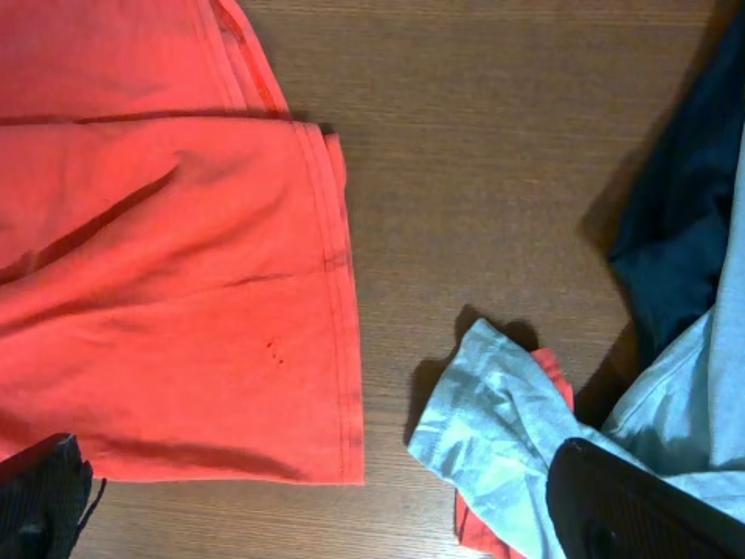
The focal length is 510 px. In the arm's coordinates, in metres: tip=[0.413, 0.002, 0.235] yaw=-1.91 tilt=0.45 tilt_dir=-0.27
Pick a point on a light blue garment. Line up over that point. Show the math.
Light blue garment: at (713, 424)
Where the gripper would land: (329, 337)
Error right in the image ≈ 0.224 m
Error up in the image ≈ -0.045 m
Image right, in the arm's axes = (cos(yaw), sin(yaw)) = (cos(-1.91), sin(-1.91)) = (-0.333, -0.943)
Image up, in the arm's axes = (-sin(yaw), cos(yaw)) = (0.943, -0.333)
Move = error right * image right + error up * image up = 0.224 * (-0.333, -0.943) + (-0.045) * (0.943, -0.333) = (-0.117, -0.196) m
Target = tip + move = (0.413, 0.002) + (-0.117, -0.196) = (0.296, -0.194) m
Length of the move = sqrt((-0.117)^2 + (-0.196)^2) = 0.228 m
Already lined up (within 0.02 m)? 0.228 >= 0.02, so no
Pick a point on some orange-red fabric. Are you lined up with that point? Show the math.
Orange-red fabric: at (89, 256)
Where the gripper would land: (329, 337)
Error right in the image ≈ -0.160 m
Error up in the image ≈ 0.053 m
Image right, in the arm's axes = (cos(yaw), sin(yaw)) = (cos(-1.91), sin(-1.91)) = (-0.333, -0.943)
Image up, in the arm's axes = (-sin(yaw), cos(yaw)) = (0.943, -0.333)
Move = error right * image right + error up * image up = -0.160 * (-0.333, -0.943) + 0.053 * (0.943, -0.333) = (0.103, 0.133) m
Target = tip + move = (0.413, 0.002) + (0.103, 0.133) = (0.516, 0.135) m
Length of the move = sqrt(0.103^2 + 0.133^2) = 0.168 m
Lined up (within 0.02 m)? 0.168 >= 0.02, so no
